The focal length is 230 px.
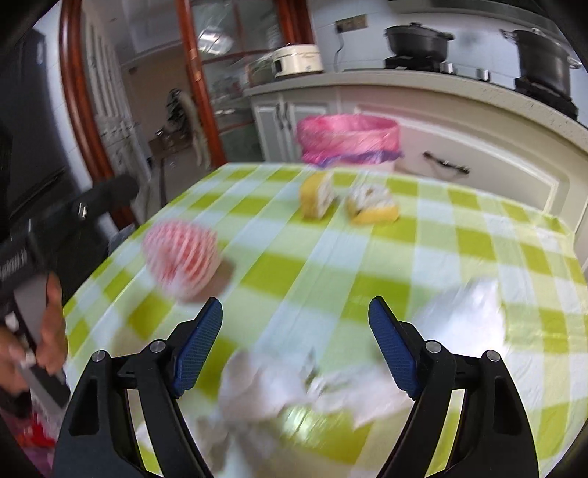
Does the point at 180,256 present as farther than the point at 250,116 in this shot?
No

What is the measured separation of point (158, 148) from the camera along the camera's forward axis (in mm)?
4296

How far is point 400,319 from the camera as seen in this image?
17.4cm

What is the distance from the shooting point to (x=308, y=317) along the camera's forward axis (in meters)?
0.193

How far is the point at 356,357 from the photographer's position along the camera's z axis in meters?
0.158

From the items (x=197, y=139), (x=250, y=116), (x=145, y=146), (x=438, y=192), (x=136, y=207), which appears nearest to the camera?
(x=438, y=192)

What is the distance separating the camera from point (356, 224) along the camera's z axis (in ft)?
0.922

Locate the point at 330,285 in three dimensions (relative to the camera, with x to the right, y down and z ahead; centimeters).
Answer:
(3.4, 4.2, 21.7)

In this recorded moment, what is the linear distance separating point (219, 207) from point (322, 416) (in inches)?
13.74

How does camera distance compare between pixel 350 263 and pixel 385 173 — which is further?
pixel 385 173

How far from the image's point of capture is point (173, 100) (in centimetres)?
190.7

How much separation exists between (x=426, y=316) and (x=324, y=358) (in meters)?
0.085

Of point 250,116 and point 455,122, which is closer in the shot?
point 455,122

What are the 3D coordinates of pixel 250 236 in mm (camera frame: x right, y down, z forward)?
(-60, -9, 300)

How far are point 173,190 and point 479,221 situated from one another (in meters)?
2.645

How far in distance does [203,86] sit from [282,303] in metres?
1.392

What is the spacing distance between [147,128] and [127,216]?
4230 millimetres

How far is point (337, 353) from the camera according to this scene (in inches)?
6.44

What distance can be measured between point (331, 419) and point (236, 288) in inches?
6.32

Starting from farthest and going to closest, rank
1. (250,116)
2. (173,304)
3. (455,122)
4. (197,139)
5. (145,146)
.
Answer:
1. (145,146)
2. (197,139)
3. (250,116)
4. (455,122)
5. (173,304)

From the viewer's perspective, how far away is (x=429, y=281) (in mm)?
196

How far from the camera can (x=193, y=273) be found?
0.198m

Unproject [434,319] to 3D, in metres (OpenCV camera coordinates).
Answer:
(0.084, 0.046, 0.113)
